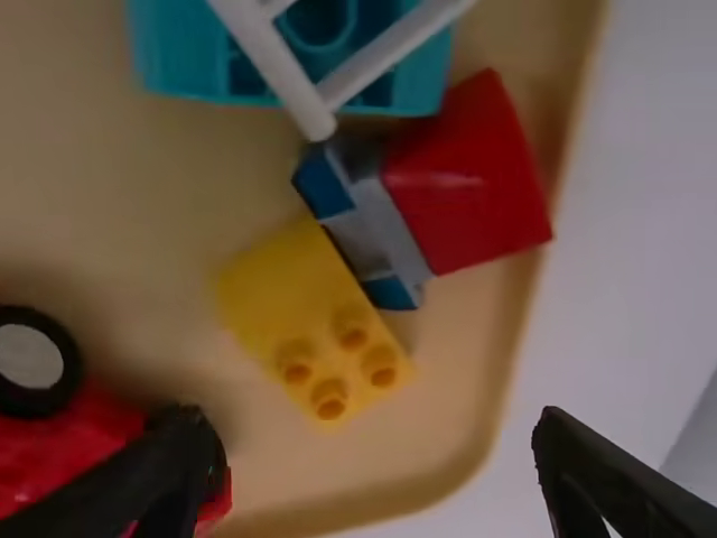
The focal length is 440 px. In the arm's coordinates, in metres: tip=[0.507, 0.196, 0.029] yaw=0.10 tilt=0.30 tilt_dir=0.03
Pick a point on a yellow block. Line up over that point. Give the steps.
Yellow block: pixel (295, 305)
Spot straight below the gripper: (344, 368)
Error right in the image ≈ -0.010 m
Error up in the image ≈ 0.018 m
Image right, in the arm's axes = (cos(yaw), sin(yaw)) = (cos(0.10), sin(0.10)) = (0.995, 0.100)
Image up, in the arm's axes = (-sin(yaw), cos(yaw)) = (-0.100, 0.995)
Move = error right × image right + error up × image up = -0.010 × (0.995, 0.100) + 0.018 × (-0.100, 0.995) = (-0.012, 0.017) m
New position = tip + move = (0.507, 0.196) + (-0.012, 0.017) = (0.495, 0.213) m
Distance to move = √((-0.012)² + 0.017²) = 0.021 m
Already lined up (within 0.02 m)? 0.021 ≥ 0.02, so no
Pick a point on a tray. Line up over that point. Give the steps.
Tray: pixel (136, 191)
Spot straight below the gripper: (344, 368)
Error right in the image ≈ -0.043 m
Error up in the image ≈ 0.045 m
Image right, in the arm's axes = (cos(yaw), sin(yaw)) = (cos(0.10), sin(0.10)) = (0.995, 0.100)
Image up, in the arm's axes = (-sin(yaw), cos(yaw)) = (-0.100, 0.995)
Move = error right × image right + error up × image up = -0.043 × (0.995, 0.100) + 0.045 × (-0.100, 0.995) = (-0.047, 0.040) m
New position = tip + move = (0.507, 0.196) + (-0.047, 0.040) = (0.460, 0.236) m
Distance to move = √((-0.047)² + 0.040²) = 0.062 m
Already lined up (within 0.02 m)? 0.062 ≥ 0.02, so no
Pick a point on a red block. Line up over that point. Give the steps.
Red block: pixel (462, 182)
Spot straight below the gripper: (344, 368)
Error right in the image ≈ 0.026 m
Error up in the image ≈ 0.049 m
Image right, in the arm's axes = (cos(yaw), sin(yaw)) = (cos(0.10), sin(0.10)) = (0.995, 0.100)
Image up, in the arm's axes = (-sin(yaw), cos(yaw)) = (-0.100, 0.995)
Move = error right × image right + error up × image up = 0.026 × (0.995, 0.100) + 0.049 × (-0.100, 0.995) = (0.021, 0.051) m
New position = tip + move = (0.507, 0.196) + (0.021, 0.051) = (0.528, 0.247) m
Distance to move = √(0.021² + 0.051²) = 0.055 m
Already lined up (within 0.02 m)? 0.055 ≥ 0.02, so no
